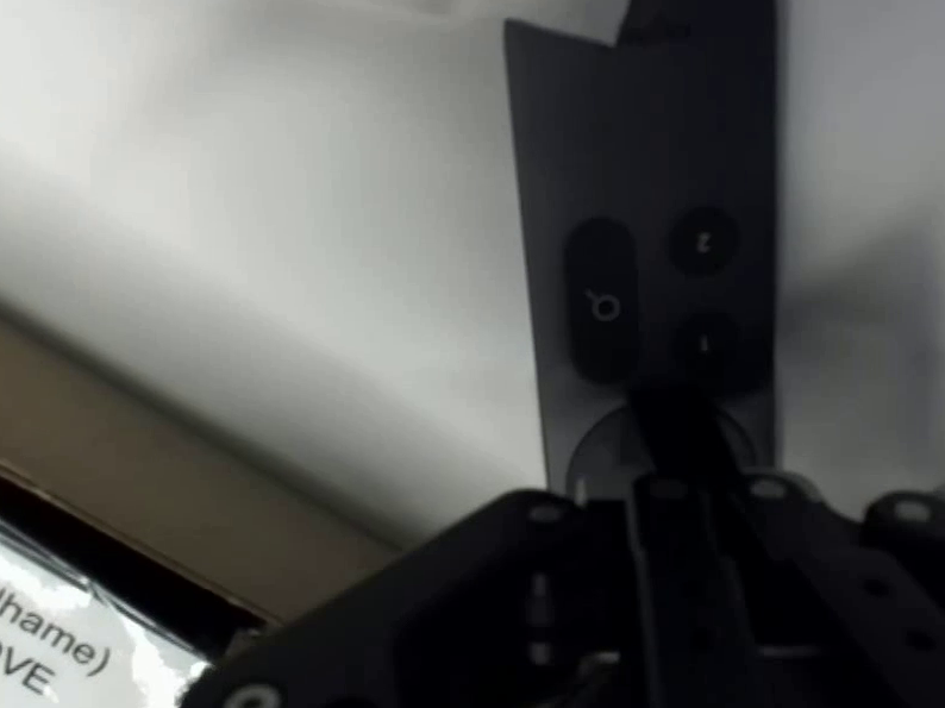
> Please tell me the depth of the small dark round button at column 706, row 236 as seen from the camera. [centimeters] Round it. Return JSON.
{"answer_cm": 16}
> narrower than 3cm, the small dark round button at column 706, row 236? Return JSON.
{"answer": true}
